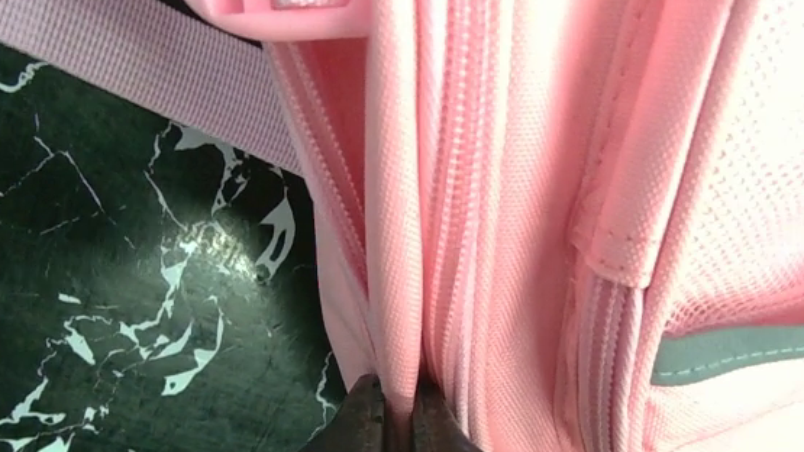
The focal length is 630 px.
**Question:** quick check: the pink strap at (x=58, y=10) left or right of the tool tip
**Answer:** left

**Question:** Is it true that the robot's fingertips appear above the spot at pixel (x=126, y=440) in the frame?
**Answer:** yes

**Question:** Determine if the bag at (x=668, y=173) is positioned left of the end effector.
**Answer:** no

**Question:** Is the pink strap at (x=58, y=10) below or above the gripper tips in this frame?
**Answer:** above

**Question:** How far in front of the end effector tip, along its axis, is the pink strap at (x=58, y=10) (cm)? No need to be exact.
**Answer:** 7 cm

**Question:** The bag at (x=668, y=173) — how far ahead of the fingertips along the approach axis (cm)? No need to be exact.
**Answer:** 1 cm

